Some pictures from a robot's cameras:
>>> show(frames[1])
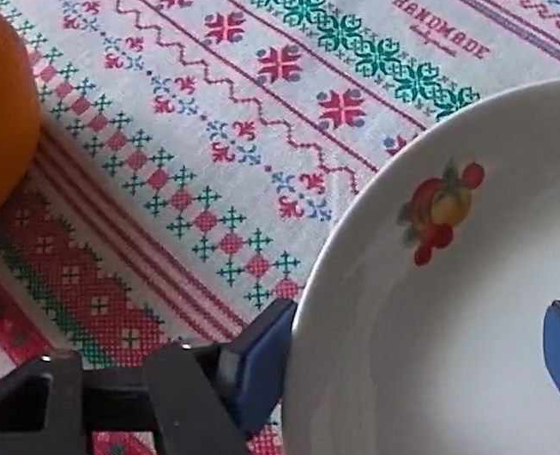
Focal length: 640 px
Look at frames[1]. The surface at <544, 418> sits 15.8 centimetres from the camera.
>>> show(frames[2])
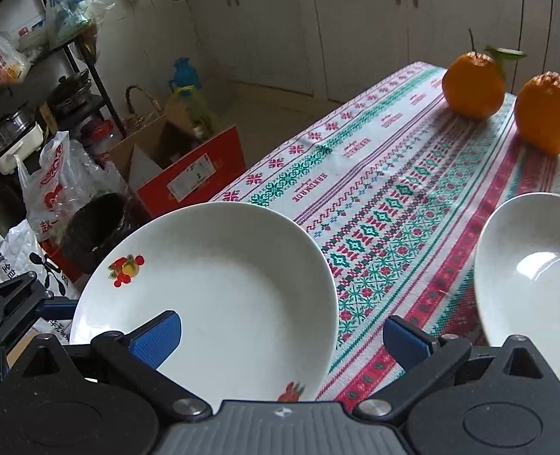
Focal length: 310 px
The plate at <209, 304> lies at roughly 21.3 centimetres from the camera.
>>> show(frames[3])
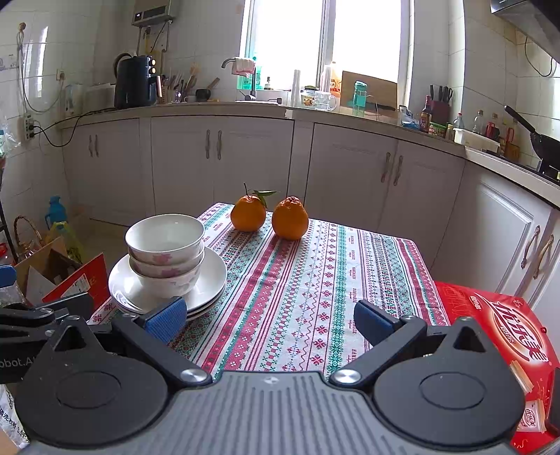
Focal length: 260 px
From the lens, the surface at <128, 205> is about 142.8 centimetres away.
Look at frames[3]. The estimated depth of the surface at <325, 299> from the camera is 41.5 centimetres.
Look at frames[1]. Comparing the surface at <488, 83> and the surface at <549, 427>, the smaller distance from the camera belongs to the surface at <549, 427>.
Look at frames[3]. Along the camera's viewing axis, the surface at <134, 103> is 114.1 centimetres out.
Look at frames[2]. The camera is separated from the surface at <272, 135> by 137.9 centimetres.
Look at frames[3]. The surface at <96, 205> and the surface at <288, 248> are 156.1 centimetres apart.
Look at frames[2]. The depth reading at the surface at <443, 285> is 19.0 centimetres.
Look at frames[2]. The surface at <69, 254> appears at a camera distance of 75.6 centimetres.
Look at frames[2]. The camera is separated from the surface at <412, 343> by 10.0 centimetres.
